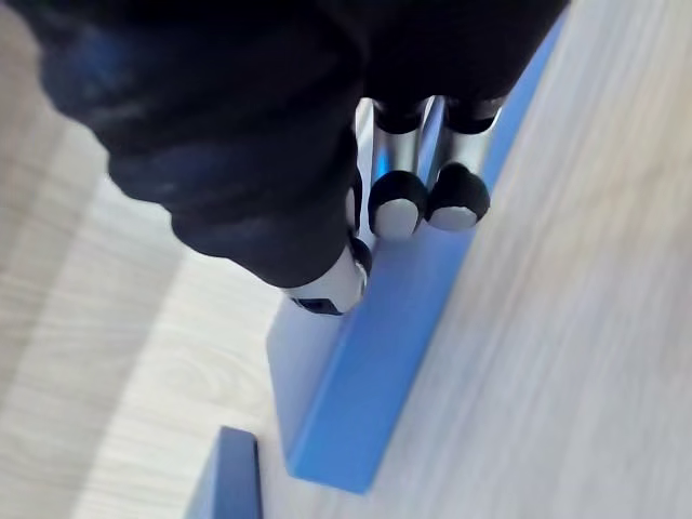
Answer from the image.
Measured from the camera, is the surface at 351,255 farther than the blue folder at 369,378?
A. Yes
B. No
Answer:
B.
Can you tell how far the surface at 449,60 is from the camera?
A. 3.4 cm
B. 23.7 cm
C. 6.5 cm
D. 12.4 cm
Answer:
C.
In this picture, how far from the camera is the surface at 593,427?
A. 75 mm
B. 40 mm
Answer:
A.
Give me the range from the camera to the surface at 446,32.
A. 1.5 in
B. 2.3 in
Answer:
B.
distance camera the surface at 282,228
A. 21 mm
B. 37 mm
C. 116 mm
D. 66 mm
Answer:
D.
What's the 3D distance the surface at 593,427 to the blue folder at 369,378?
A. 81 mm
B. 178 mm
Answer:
A.
